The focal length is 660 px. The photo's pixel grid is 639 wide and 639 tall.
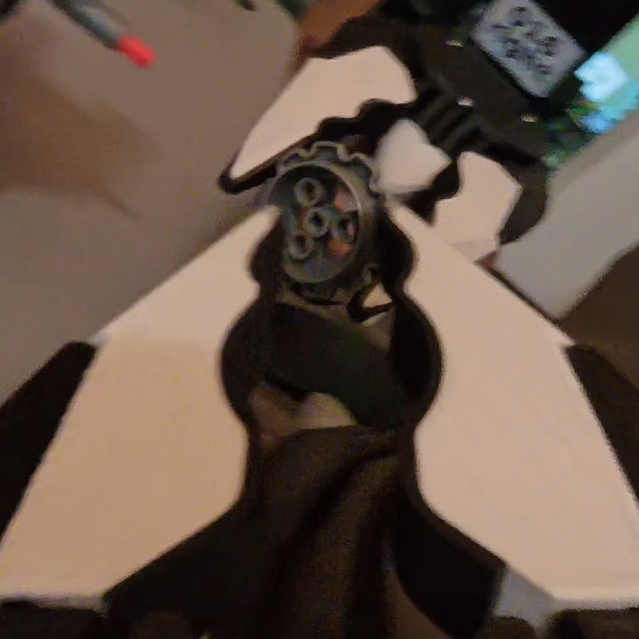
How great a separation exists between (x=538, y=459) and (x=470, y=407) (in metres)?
0.011

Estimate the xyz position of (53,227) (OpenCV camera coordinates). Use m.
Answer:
(-0.088, -0.032, 0.224)

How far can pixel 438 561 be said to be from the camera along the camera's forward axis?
0.239ft

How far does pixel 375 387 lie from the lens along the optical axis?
0.471m

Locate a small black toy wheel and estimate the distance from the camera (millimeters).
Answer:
[320, 229], 163 millimeters

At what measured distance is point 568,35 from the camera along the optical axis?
244 millimetres

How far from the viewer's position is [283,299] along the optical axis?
0.498 m

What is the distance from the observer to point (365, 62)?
22.1 centimetres

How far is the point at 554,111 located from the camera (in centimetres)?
27.0

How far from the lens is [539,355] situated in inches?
3.65

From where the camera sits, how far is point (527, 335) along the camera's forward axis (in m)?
0.096

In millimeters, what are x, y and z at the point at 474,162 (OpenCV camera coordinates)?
(55, -57, 226)
